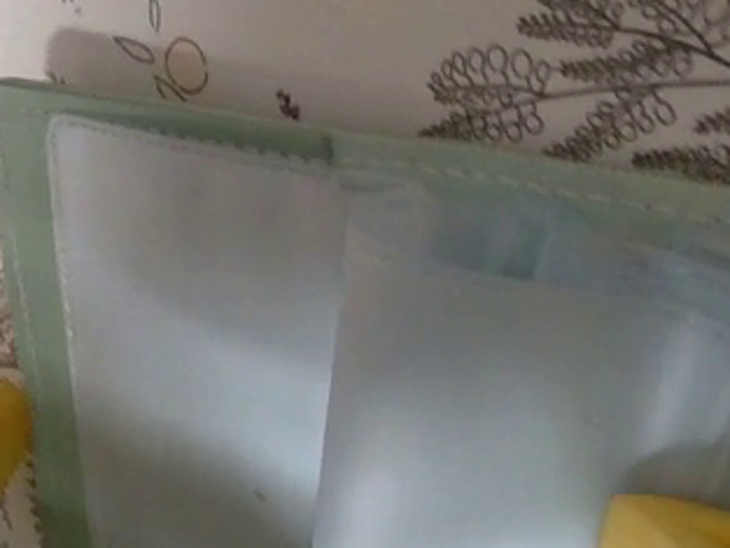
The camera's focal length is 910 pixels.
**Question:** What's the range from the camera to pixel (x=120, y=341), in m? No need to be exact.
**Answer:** Roughly 0.13 m from the viewpoint.

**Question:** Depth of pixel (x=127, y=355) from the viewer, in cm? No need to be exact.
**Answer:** I'd estimate 13 cm.

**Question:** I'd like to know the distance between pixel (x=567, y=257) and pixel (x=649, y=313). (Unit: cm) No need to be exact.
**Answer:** roughly 1 cm

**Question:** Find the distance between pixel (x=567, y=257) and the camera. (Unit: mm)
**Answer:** That's 92 mm.

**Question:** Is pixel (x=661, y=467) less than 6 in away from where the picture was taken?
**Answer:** Yes.

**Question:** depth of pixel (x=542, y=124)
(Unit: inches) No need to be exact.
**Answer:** Roughly 4 in.

